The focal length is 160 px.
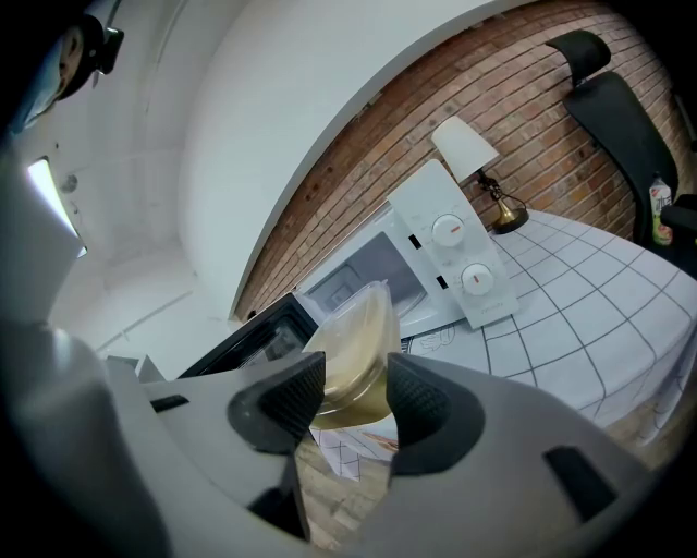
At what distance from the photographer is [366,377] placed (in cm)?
11.3

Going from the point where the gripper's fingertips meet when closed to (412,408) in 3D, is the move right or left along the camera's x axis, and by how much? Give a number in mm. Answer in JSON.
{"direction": "right", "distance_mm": 43}

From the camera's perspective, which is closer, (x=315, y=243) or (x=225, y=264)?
(x=315, y=243)

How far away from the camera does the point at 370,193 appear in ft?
2.191

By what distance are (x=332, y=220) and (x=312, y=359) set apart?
79.1 centimetres

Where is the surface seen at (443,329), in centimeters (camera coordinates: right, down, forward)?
(18.3, 10.6, 29.1)

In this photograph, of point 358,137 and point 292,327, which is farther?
point 358,137

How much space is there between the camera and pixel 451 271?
8.03 inches

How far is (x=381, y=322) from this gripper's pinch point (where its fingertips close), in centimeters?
5.3

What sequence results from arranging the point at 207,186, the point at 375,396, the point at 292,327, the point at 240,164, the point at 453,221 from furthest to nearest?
the point at 207,186
the point at 240,164
the point at 292,327
the point at 453,221
the point at 375,396

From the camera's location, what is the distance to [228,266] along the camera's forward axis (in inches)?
51.58

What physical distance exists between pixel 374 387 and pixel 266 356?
1.087 feet

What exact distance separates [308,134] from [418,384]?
0.798m

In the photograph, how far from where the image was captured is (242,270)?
47.88 inches

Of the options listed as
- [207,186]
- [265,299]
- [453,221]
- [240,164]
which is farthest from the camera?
[265,299]

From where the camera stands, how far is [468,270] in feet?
0.619

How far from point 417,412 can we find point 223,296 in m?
2.323

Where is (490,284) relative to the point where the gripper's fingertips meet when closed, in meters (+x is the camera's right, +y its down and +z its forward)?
(0.182, -0.042, 0.064)

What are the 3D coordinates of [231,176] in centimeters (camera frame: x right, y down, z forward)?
(-75.0, -62.7, 80.7)

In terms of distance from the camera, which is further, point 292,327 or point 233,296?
point 233,296

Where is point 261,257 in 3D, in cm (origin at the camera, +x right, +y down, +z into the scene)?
(-71.9, -14.6, 123.3)

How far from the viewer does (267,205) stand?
0.785m

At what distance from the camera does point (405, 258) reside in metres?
0.261

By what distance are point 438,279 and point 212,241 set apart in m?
1.792

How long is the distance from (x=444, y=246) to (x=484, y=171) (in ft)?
1.756

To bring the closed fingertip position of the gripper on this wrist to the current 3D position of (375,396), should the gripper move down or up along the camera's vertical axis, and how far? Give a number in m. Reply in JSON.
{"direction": "down", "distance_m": 0.041}

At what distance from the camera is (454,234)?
17.0cm
